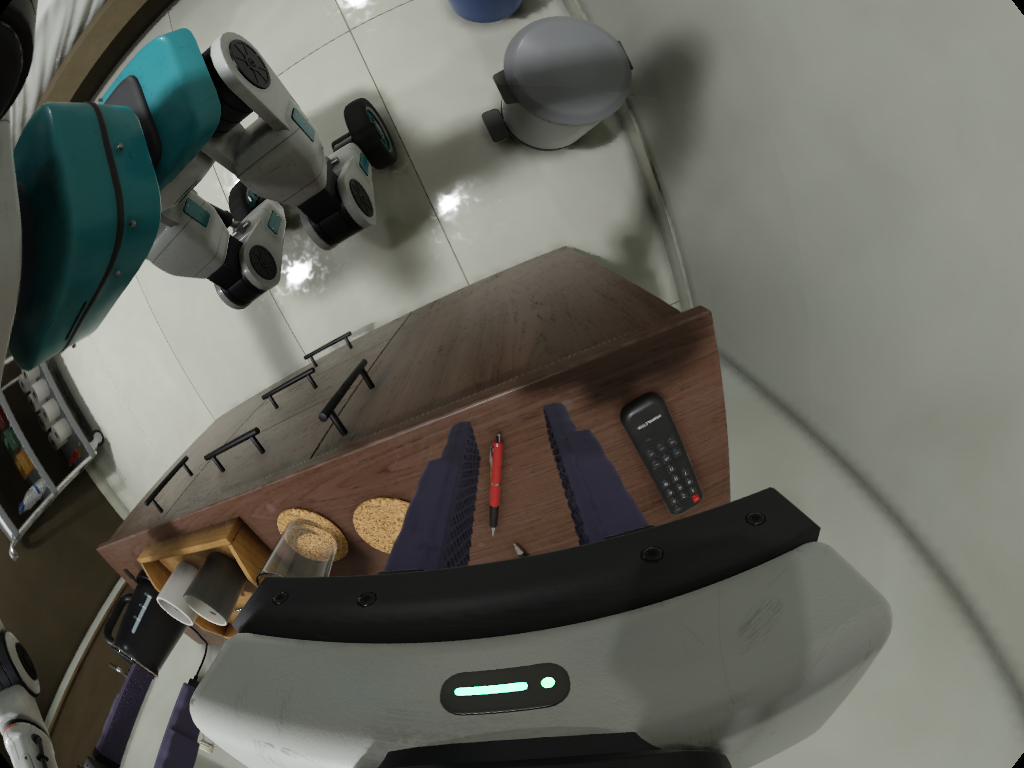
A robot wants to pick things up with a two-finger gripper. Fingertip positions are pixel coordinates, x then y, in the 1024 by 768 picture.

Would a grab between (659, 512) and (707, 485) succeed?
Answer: No

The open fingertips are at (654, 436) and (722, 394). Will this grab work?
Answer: No

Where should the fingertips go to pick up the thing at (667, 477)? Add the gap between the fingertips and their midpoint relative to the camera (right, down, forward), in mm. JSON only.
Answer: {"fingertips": [[637, 472], [691, 441]], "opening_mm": 66, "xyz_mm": [160, 77, 372]}

